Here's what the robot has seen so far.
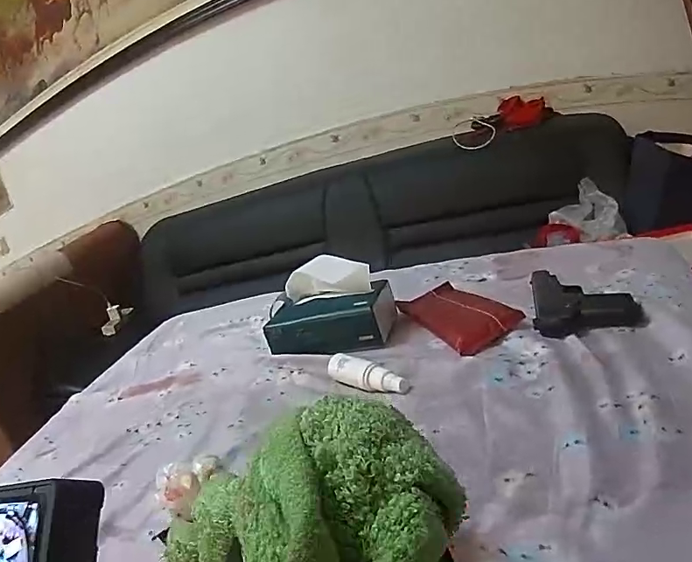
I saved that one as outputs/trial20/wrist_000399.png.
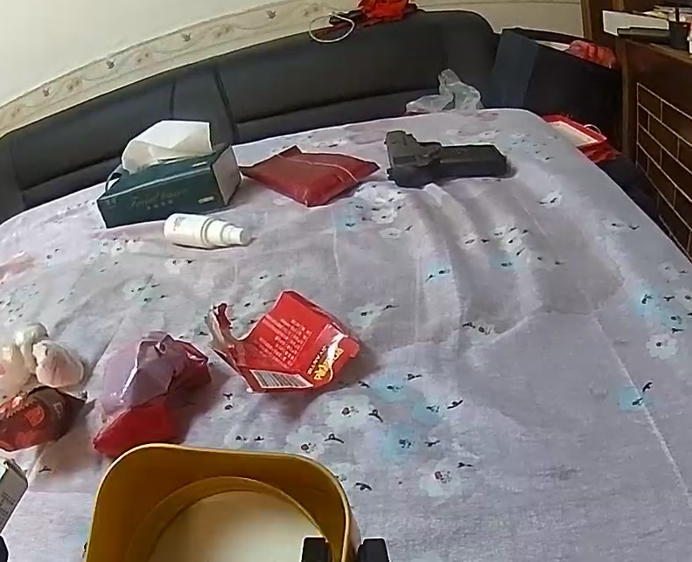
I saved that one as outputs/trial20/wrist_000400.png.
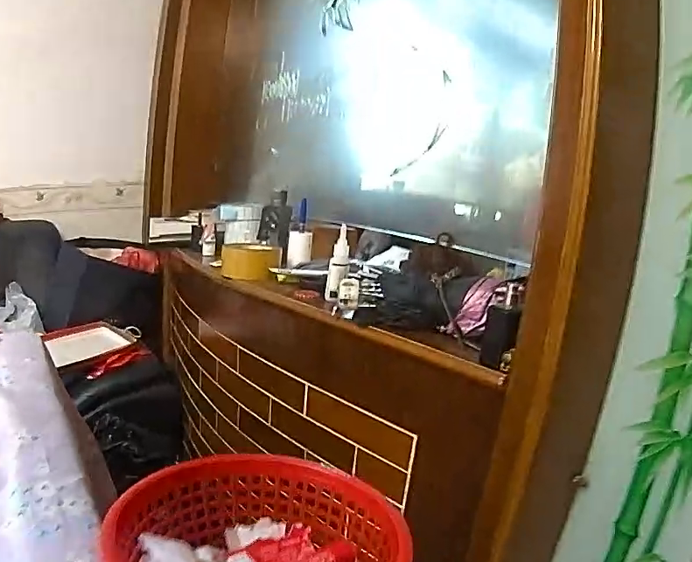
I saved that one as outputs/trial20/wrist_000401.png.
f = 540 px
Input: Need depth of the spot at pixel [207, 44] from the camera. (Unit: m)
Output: Roughly 1.43 m.
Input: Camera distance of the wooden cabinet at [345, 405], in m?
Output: It's about 0.71 m away.
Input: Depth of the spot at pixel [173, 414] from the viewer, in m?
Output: 1.24 m or so.
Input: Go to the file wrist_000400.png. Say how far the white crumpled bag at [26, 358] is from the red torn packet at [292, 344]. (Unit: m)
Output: They're about 0.20 m apart.
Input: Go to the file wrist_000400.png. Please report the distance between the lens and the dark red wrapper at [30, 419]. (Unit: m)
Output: About 0.24 m.
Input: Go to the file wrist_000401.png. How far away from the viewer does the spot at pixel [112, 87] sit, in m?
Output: About 1.76 m.
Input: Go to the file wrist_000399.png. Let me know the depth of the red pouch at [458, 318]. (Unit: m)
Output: Estimated at 0.59 m.
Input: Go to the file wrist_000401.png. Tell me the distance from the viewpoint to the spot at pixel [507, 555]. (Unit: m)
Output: The spot at pixel [507, 555] sits about 0.54 m away.
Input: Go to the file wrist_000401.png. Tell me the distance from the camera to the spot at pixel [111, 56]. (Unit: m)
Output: 1.73 m or so.
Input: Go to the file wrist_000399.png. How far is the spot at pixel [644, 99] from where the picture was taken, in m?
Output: Around 1.52 m.
